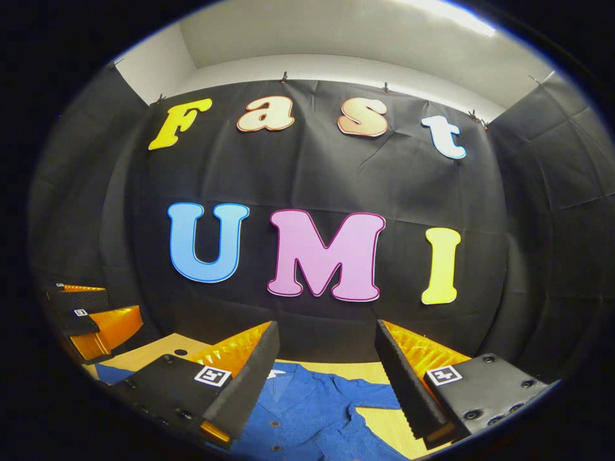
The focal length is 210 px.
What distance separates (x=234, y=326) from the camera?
24.80 inches

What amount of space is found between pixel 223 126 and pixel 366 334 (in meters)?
1.039

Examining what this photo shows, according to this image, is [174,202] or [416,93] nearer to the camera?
[174,202]

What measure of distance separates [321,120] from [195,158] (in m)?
0.518

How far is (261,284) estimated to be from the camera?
2.068ft

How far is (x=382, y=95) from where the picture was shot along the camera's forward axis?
0.725 meters

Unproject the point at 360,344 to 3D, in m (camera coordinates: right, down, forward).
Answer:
(0.175, 0.443, 0.587)

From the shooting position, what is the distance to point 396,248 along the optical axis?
596 mm

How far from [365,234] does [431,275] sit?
0.282m

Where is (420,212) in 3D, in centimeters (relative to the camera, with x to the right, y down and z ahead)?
(37.8, -7.0, 61.4)

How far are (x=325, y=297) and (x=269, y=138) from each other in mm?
651

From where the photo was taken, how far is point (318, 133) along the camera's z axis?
2.181ft

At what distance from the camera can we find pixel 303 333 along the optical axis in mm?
606

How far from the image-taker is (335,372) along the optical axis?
0.536m

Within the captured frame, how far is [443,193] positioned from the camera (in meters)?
0.625

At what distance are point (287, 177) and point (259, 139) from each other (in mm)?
218

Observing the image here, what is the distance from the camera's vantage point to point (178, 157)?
0.666 meters

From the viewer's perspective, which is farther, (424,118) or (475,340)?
(424,118)

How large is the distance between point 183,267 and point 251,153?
1.716 feet

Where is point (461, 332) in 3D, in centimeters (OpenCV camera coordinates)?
(60.6, 46.6, 54.8)
